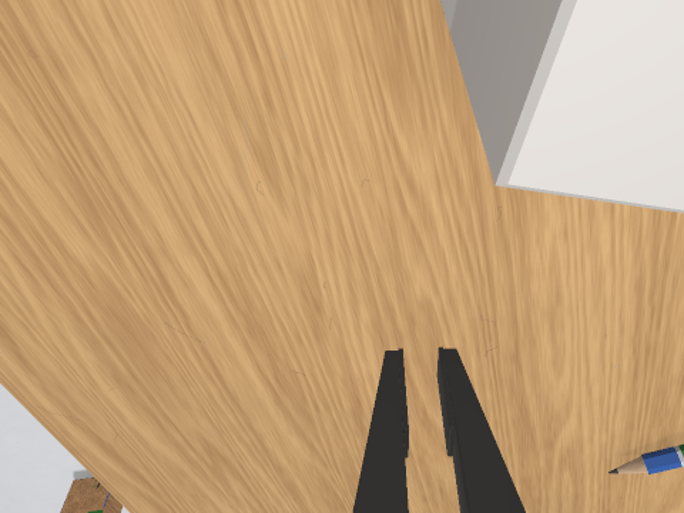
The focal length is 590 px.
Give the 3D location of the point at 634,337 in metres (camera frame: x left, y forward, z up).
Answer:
(-0.092, 0.183, -0.025)

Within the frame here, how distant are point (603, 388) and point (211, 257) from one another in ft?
0.45

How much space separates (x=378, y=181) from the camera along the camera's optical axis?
0.15 metres

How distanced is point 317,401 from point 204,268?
2.68 inches

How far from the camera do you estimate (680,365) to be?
19.1cm

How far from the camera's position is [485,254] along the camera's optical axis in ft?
0.54

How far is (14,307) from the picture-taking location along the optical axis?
0.18 m

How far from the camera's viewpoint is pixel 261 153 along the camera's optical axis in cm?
14.5

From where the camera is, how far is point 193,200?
0.509 ft

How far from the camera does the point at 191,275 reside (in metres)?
0.17

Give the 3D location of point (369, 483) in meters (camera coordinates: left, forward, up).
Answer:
(-0.005, 0.116, -0.045)

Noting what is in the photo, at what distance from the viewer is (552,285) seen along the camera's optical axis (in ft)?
0.56

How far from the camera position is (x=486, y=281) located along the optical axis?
6.68 inches

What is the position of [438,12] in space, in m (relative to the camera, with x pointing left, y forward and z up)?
(-0.020, 0.122, 0.051)

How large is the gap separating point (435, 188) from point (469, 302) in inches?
1.68

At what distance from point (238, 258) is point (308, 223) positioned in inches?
0.94

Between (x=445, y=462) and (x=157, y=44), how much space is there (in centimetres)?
18.2

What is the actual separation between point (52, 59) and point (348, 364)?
0.393 feet
